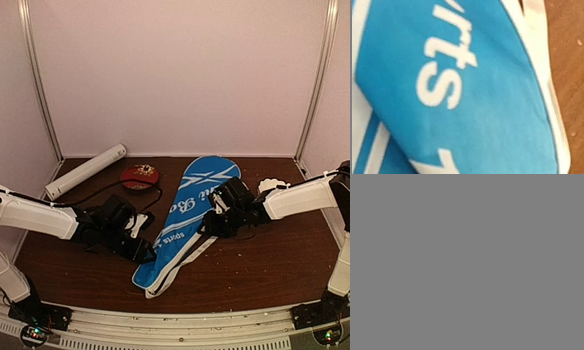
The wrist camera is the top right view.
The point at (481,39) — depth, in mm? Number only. 120
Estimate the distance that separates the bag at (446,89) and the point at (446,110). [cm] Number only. 0.8
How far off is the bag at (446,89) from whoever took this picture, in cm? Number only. 10.3
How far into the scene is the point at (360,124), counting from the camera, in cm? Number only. 9.1
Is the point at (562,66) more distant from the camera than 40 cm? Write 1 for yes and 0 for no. 0
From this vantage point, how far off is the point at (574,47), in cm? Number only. 18.2
